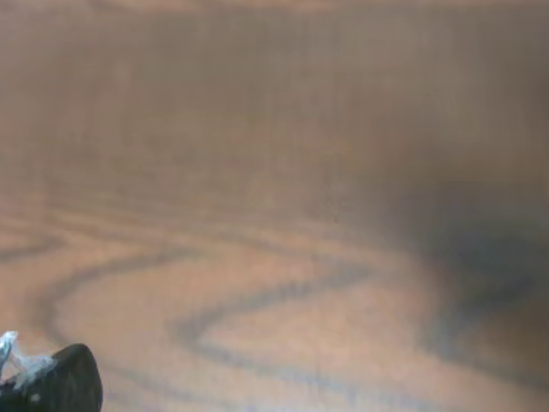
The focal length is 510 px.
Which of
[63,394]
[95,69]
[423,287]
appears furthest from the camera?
[95,69]

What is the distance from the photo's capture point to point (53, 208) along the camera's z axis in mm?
348

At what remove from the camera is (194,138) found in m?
0.337

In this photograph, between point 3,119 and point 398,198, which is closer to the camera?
point 398,198

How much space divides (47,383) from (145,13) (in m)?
0.348

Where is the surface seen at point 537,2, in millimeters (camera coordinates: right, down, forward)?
(167, -130, 303)

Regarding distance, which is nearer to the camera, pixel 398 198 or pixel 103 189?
pixel 398 198

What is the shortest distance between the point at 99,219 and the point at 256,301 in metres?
0.119

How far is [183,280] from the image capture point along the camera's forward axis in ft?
1.006

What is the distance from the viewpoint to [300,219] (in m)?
0.299

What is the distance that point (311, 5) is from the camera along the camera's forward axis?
1.141 feet

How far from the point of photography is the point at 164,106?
1.153 ft

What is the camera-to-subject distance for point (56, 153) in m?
0.361

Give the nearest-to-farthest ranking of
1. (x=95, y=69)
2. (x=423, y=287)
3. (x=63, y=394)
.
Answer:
(x=63, y=394)
(x=423, y=287)
(x=95, y=69)

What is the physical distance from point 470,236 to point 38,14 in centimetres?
35.8

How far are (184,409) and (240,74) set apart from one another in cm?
21.0

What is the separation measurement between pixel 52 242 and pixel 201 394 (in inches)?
5.51

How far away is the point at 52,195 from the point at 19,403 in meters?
0.295

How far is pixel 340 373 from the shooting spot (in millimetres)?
265

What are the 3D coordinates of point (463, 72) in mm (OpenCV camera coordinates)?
(117, -83, 301)

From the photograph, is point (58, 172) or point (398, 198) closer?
point (398, 198)

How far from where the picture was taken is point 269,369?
10.87 inches

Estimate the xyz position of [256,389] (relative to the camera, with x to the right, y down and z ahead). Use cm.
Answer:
(-0.9, 9.9, 27.4)
